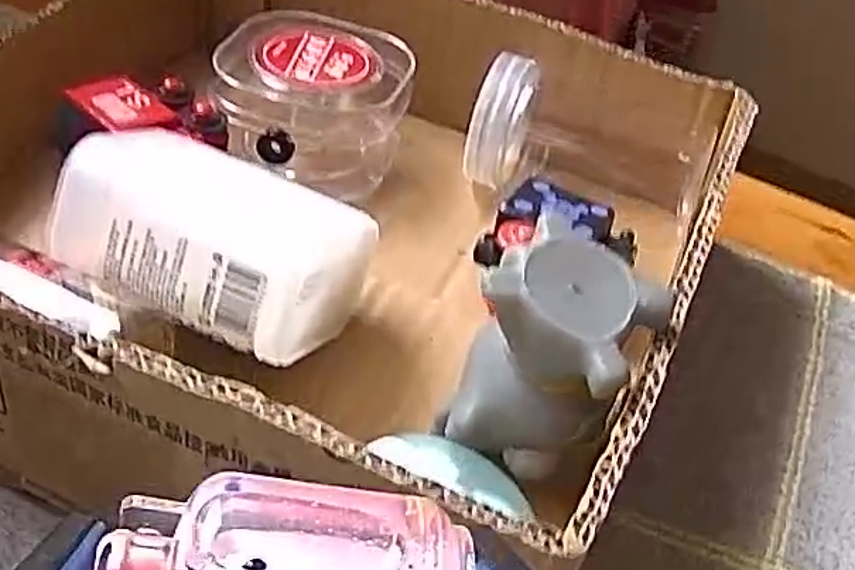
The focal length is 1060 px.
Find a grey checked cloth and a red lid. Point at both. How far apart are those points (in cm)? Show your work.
Grey checked cloth: pixel (783, 449), depth ≈ 33.5 cm
Red lid: pixel (317, 95), depth ≈ 38.4 cm
Gap across the image ≈ 20.6 cm
Depth gap = 38.4 - 33.5 = 4.9 cm
Straight-line distance = √(gap across the image² + depth gap²) = √(20.6² + 4.9²) = 21.2 cm
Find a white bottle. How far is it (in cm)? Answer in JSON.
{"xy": [211, 243], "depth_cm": 29.4}
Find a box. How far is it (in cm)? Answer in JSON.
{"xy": [91, 392], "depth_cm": 25.6}
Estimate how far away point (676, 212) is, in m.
0.406
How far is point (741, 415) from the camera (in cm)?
34.7
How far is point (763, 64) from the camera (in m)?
1.301
